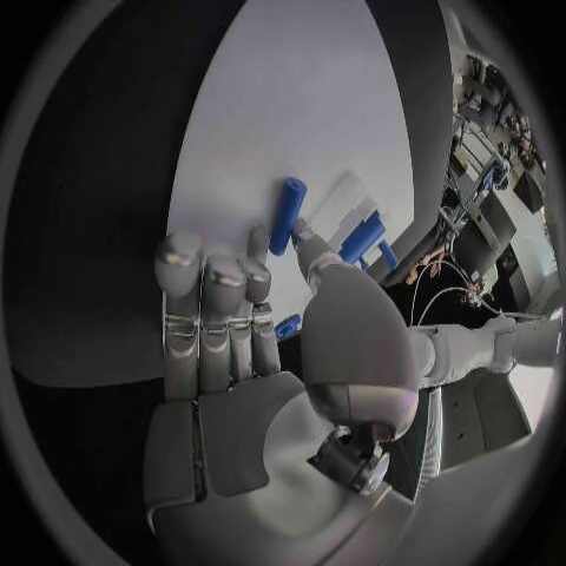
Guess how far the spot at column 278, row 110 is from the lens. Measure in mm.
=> Maybe 68 mm.
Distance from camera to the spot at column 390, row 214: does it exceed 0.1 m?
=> yes
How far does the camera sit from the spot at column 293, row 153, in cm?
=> 9.0 cm.
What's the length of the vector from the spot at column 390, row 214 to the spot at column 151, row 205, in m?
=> 0.276 m or so.
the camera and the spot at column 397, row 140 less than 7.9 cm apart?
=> no
